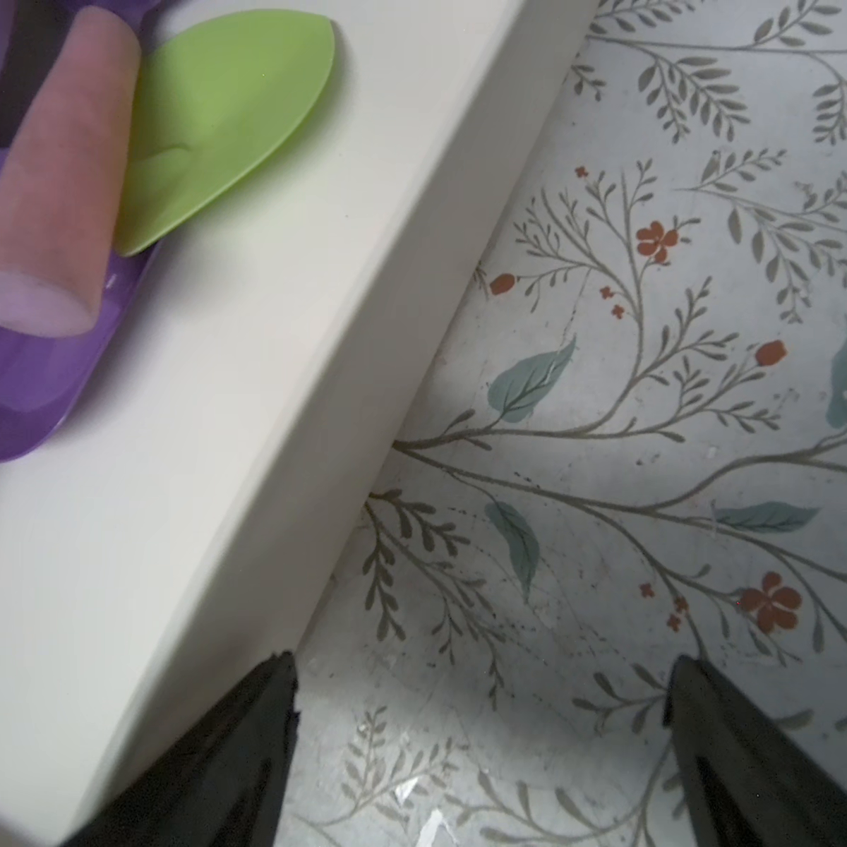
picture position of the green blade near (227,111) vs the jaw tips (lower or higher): higher
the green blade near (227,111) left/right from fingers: left by 7.3 centimeters
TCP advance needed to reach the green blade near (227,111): 8.8 centimeters
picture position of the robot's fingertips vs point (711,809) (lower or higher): higher
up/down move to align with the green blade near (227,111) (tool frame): up by 9.9 centimeters
